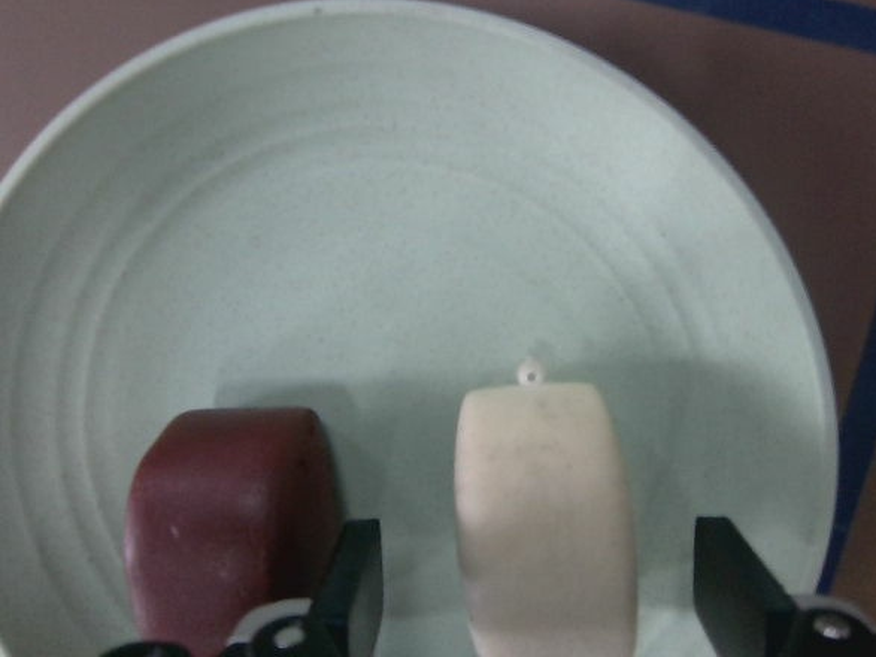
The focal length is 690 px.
Compared to the dark reddish-brown bun located at x=233, y=515, does the pale green plate located at x=372, y=211 lie to the left or the right in this wrist-camera image?
right

Direction check: does moving the pale green plate located at x=372, y=211 to the cream-white bun located at x=545, y=523 mean going left or right in the image?
right

The dark reddish-brown bun located at x=233, y=515 is the goal: which vertical direction on screen gets the pale green plate located at x=372, y=211 there?
down

